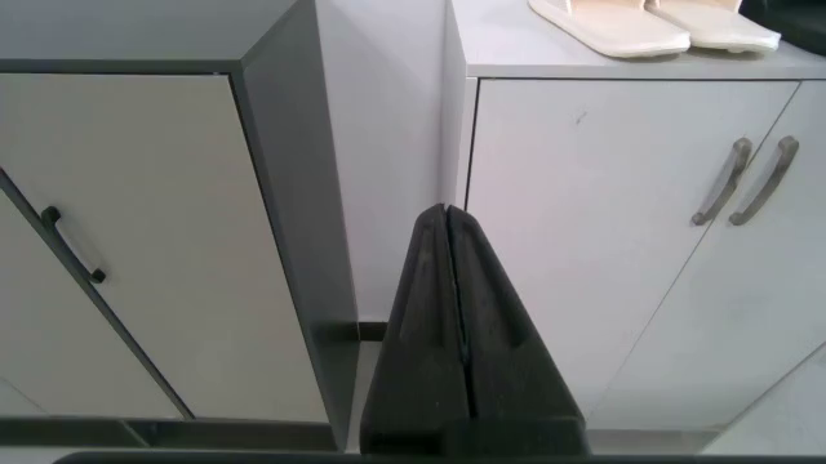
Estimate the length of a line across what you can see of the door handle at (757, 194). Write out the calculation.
Physical span ~ 7.9 cm
Endpoints: (738, 225), (794, 139)
Span in the image = sqrt((794 - 738)**2 + (225 - 139)**2) = 103 px
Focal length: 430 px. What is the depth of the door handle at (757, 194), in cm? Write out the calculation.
Depth = focal length * physical span / span in the image = 430 * 7.9 / 103 = 33.0 cm
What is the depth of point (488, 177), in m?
0.342
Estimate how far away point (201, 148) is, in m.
0.333
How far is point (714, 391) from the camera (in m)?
0.582
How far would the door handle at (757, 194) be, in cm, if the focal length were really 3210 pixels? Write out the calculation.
Depth = focal length * physical span / span in the image = 3210 * 7.9 / 103 = 246.2 cm
